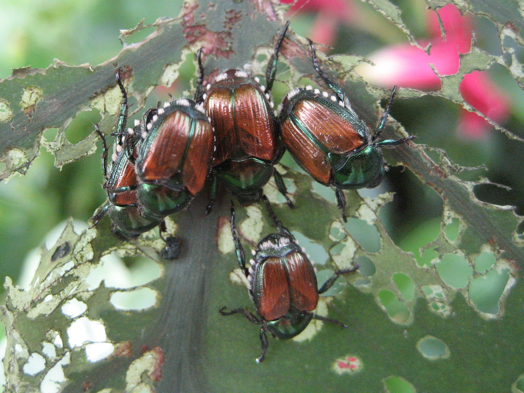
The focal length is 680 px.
Query: Planning a pinch grasp on the japanese beetle at column 245, row 132: how wide is it? I need it in cm.
Result: around 0.5 centimeters
Query: Say the depth of the japanese beetle at column 245, row 132. I need it in cm.
Result: around 5.6 centimeters
